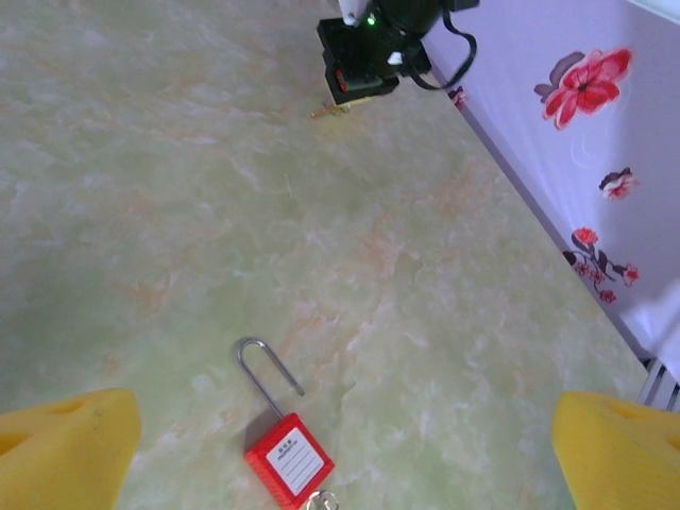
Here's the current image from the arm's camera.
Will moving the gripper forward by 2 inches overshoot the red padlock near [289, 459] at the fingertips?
No.

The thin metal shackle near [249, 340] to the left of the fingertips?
Yes.

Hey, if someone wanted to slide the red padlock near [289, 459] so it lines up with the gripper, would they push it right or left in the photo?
Right.

